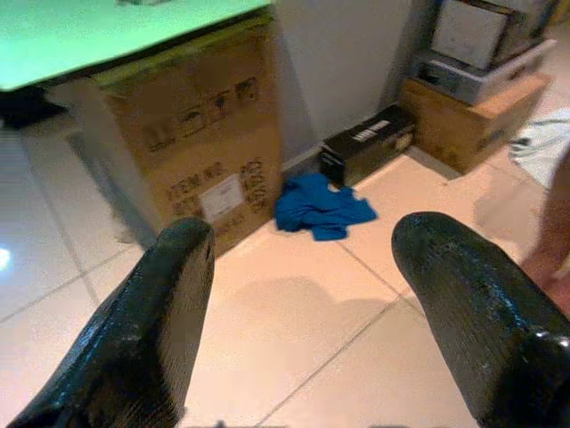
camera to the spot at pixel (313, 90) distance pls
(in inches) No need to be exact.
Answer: 35 inches
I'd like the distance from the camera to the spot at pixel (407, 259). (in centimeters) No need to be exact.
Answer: 10 centimeters
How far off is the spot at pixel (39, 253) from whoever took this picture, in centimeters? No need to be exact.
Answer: 94 centimeters
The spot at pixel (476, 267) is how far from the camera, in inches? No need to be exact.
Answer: 3 inches
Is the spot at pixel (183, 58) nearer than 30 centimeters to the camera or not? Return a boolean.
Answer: false
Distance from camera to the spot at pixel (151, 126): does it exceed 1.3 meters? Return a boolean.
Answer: false
